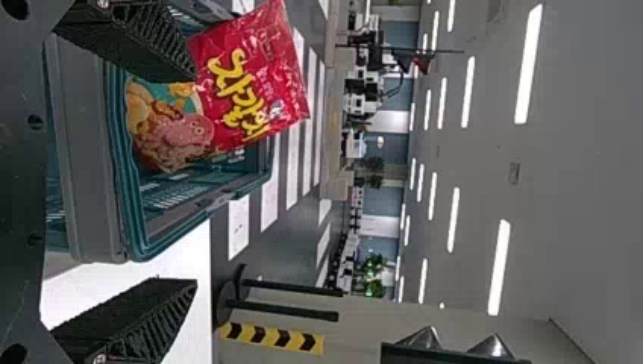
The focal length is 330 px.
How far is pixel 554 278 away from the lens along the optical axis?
284.8cm

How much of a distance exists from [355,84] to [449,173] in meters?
3.630

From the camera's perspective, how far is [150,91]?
1.084 feet

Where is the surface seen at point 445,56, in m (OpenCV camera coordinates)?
(3.166, -3.179, 8.398)

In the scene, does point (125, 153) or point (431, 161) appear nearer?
point (125, 153)

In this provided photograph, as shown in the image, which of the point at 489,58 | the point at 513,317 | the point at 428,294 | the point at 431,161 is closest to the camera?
the point at 513,317

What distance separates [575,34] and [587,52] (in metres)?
0.311

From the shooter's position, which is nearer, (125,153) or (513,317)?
(125,153)

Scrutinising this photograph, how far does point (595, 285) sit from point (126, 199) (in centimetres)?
308.5

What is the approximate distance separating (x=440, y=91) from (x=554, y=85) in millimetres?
5631

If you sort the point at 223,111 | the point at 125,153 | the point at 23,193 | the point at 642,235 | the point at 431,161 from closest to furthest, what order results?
the point at 23,193
the point at 125,153
the point at 223,111
the point at 642,235
the point at 431,161

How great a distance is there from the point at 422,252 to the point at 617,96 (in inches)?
287.75

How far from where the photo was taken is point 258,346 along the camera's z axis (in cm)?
248.9

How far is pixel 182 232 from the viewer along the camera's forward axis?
26.3cm

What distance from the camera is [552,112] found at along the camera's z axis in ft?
10.225

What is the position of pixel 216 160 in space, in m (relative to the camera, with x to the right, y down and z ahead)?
(-0.158, -0.031, 0.492)

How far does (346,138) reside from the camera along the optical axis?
30.002ft

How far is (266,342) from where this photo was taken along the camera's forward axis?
2.415 m

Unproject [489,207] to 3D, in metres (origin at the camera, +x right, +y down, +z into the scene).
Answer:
(2.327, 0.369, 4.553)

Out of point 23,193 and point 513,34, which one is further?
point 513,34

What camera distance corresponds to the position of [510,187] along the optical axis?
3909mm

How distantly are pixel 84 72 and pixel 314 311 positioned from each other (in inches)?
94.90

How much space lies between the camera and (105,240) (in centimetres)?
20.2
